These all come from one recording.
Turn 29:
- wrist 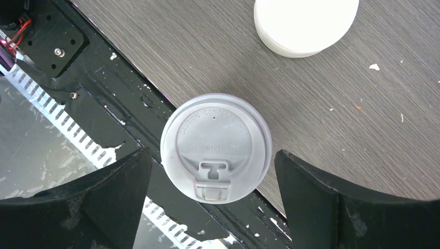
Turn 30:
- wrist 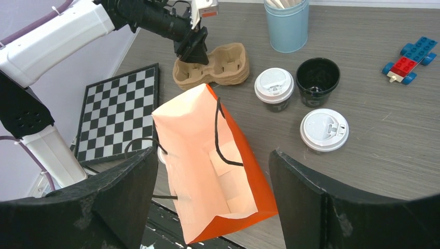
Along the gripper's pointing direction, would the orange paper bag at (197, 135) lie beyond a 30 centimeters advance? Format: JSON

{"estimate": false}

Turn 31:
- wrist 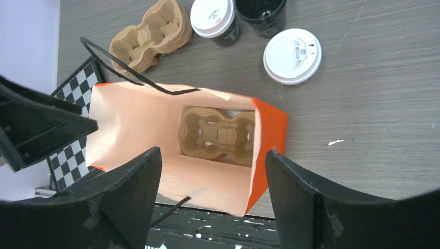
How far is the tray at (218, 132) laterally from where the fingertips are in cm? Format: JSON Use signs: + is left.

{"left_cm": -0.6}

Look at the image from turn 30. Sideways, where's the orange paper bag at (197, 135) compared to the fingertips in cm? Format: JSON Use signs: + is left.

{"left_cm": 3.8}

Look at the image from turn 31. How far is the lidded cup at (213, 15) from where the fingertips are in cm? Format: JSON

{"estimate_cm": 34.2}

